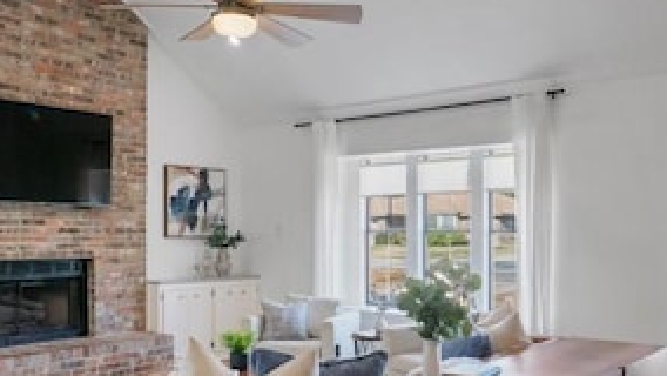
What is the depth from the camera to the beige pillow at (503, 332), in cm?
386.9
